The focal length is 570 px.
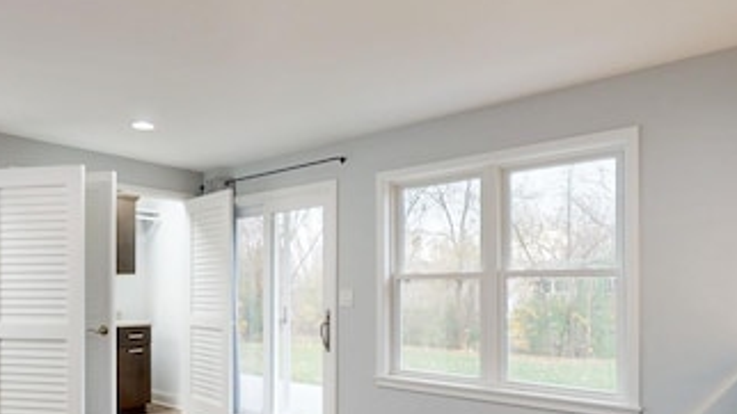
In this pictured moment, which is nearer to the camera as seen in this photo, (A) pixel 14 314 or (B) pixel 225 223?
(A) pixel 14 314

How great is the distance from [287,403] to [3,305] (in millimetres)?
2338

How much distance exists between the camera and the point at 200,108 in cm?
363

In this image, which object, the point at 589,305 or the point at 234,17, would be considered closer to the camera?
the point at 234,17

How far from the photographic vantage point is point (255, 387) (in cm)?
487

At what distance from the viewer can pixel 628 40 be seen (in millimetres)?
2940

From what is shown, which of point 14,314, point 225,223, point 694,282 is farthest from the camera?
point 225,223

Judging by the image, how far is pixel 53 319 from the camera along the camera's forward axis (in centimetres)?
366

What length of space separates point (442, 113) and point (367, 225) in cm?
95

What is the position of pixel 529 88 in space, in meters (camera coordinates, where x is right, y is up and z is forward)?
(0.88, 0.64, 3.52)

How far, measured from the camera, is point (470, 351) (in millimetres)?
3762

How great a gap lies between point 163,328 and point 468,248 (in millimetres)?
3621

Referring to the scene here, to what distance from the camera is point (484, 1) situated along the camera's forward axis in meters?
2.49

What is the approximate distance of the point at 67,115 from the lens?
3.66 metres

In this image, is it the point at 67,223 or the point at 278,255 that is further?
the point at 278,255

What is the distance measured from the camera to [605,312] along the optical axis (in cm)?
333

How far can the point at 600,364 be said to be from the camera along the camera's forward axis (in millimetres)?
3288

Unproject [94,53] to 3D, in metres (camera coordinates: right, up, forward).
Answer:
(-1.35, 0.74, 2.77)

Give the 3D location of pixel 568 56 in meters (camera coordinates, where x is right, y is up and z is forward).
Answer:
(0.95, 0.71, 3.08)

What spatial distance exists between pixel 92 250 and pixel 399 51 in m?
2.71

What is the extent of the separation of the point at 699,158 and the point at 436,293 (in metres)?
1.67

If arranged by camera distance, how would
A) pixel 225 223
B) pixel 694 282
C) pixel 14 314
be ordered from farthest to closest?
pixel 225 223 → pixel 14 314 → pixel 694 282

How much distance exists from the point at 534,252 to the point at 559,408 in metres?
0.93
